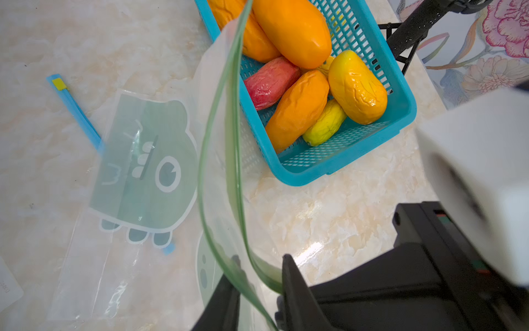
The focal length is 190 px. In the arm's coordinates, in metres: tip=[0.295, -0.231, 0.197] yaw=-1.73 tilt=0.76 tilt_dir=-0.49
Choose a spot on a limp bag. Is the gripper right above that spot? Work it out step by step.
Limp bag: pixel (142, 271)
Where the gripper would land: (262, 266)
Gap right in the image ~ -0.099 m
Gap up in the image ~ -0.043 m
Image right, in the arm's axes = (cos(yaw), sin(yaw)) = (cos(-1.73), sin(-1.73)) = (-0.159, -0.987)
Image up, in the arm's axes = (-sin(yaw), cos(yaw)) = (0.987, -0.159)
Move = gap right * image right + gap up * image up = -0.099 * (-0.159, -0.987) + (-0.043) * (0.987, -0.159) = (-0.027, 0.105) m
Goal = tip + move = (0.295, -0.231) + (-0.027, 0.105) = (0.268, -0.126) m
Distance to move = sqrt((-0.027)**2 + 0.105**2) = 0.108 m
Lined up (within 0.02 m)? 0.108 >= 0.02, so no
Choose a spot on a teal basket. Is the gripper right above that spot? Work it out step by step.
Teal basket: pixel (315, 161)
Where the gripper would land: (262, 266)
Gap right in the image ~ 0.099 m
Gap up in the image ~ 0.081 m
Image right, in the arm's axes = (cos(yaw), sin(yaw)) = (cos(-1.73), sin(-1.73)) = (-0.159, -0.987)
Image up, in the arm's axes = (-sin(yaw), cos(yaw)) = (0.987, -0.159)
Move = gap right * image right + gap up * image up = 0.099 * (-0.159, -0.987) + 0.081 * (0.987, -0.159) = (0.064, -0.111) m
Goal = tip + move = (0.295, -0.231) + (0.064, -0.111) = (0.359, -0.342) m
Distance to move = sqrt(0.064**2 + (-0.111)**2) = 0.128 m
Lined up (within 0.02 m)? 0.128 >= 0.02, so no
